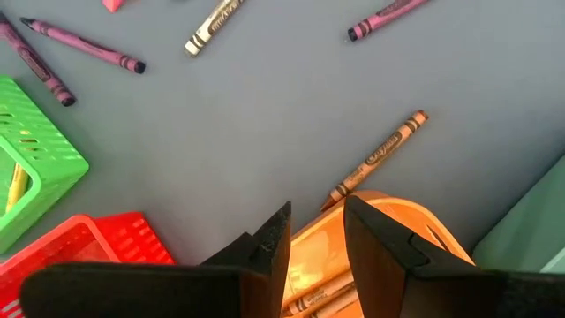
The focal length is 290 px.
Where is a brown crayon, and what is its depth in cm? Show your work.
Location: (380, 155)
Opposite edges: (321, 210), (425, 112)
Span in the image = sqrt((425 - 321)^2 + (210 - 112)^2) = 143 px
Physical span: about 9.2 cm
Distance = focal length * physical span / span in the image = 290 * 9.2 / 143 = 18.7 cm
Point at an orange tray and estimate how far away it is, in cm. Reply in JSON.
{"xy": [320, 255], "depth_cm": 19.9}
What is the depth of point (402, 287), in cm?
6.2
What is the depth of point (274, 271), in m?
0.062
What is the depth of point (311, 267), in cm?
20.0
